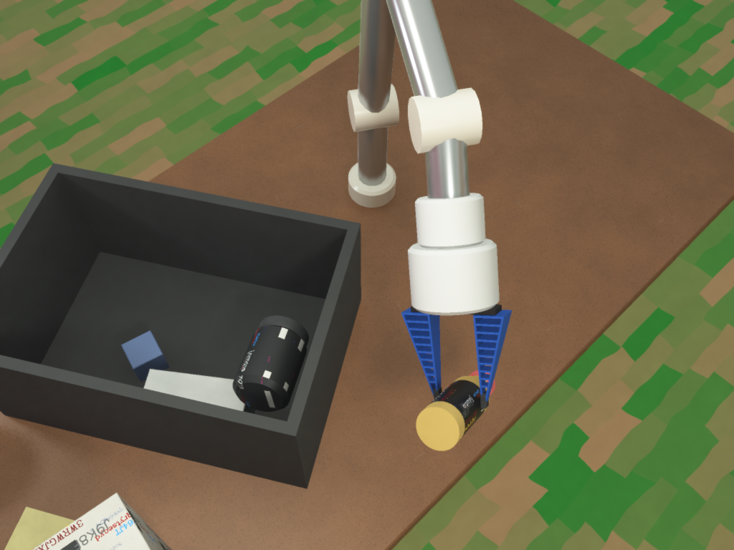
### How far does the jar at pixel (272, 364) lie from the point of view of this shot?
0.804m

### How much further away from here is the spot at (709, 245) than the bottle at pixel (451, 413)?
1.324m

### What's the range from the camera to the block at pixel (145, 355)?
0.896m

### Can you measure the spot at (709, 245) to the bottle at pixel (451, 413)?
1.585m

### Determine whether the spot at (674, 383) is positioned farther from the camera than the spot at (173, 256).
yes

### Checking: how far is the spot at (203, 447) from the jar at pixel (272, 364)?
0.119m

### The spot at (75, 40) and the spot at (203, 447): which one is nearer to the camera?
the spot at (203, 447)

